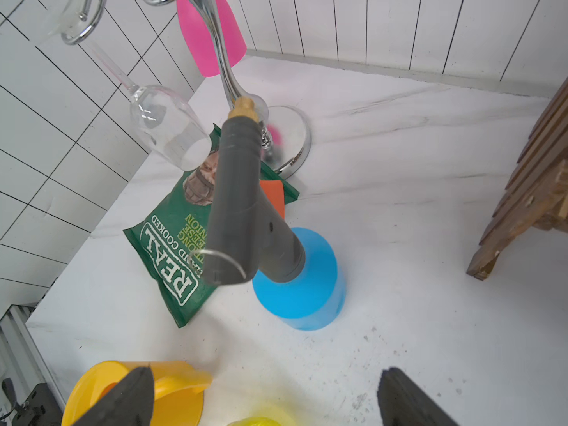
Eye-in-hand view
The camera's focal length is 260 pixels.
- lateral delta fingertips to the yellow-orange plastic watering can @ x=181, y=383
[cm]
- It's 8.8 cm to the left.
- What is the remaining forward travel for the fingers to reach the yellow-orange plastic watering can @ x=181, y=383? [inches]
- Approximately 4.5 in.
